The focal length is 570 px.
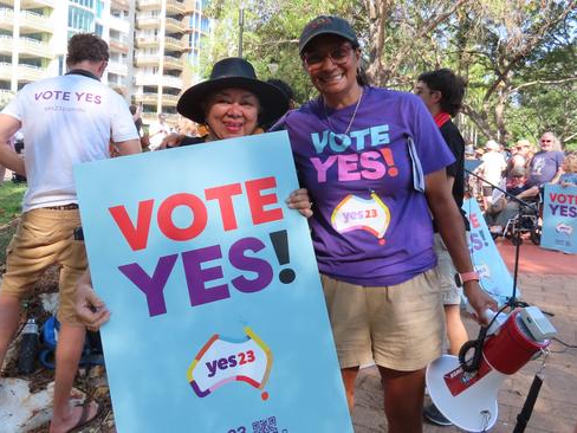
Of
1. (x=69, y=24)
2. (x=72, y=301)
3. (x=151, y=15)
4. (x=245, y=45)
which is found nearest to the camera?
(x=72, y=301)

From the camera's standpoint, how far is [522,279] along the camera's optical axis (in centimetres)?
673

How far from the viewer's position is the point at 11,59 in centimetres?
5685

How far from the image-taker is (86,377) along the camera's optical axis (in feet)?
11.0

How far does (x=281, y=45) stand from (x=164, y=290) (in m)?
18.4

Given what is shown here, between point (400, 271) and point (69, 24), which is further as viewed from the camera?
point (69, 24)

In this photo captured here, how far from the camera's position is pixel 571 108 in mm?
42525

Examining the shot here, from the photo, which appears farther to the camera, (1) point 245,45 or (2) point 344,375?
(1) point 245,45

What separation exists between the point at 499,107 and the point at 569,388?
890 inches

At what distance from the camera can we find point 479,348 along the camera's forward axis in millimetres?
2138

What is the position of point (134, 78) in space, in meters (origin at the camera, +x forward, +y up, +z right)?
(72.67, 17.70, -19.82)

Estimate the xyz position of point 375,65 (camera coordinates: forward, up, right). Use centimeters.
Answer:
(1245, 331, 191)

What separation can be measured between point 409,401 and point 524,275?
18.1 ft

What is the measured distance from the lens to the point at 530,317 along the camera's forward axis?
1.90 metres

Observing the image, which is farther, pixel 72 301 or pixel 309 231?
pixel 72 301

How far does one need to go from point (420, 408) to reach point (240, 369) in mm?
744

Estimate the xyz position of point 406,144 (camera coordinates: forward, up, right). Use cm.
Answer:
(193, 24, 40)

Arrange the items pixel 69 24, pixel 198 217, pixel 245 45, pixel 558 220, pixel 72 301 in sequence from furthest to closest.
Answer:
pixel 69 24 > pixel 245 45 > pixel 558 220 > pixel 72 301 > pixel 198 217

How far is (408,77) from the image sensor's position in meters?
19.4

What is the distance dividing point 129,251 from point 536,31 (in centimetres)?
1859

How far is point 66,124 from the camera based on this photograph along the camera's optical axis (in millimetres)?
2814

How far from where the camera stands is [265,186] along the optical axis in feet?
6.26

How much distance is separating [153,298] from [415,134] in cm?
103
